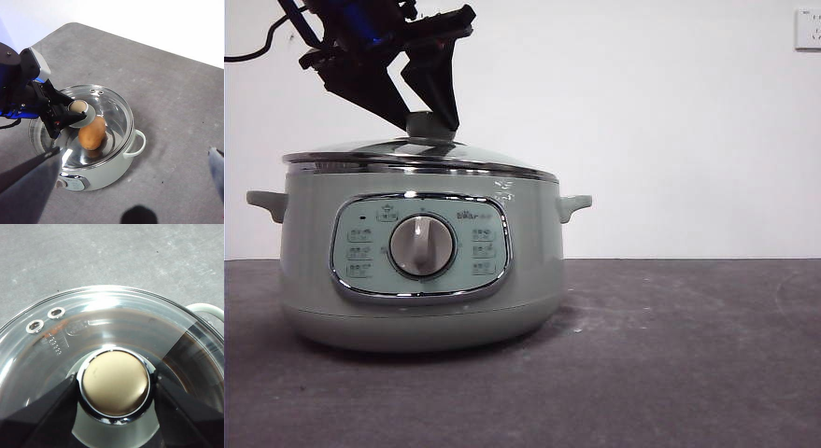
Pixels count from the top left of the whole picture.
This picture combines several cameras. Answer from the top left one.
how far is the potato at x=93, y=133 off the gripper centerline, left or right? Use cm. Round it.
left by 11

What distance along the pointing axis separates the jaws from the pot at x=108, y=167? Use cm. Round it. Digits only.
27

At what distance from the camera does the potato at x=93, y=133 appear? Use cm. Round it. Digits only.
52

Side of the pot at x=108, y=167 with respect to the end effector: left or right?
left

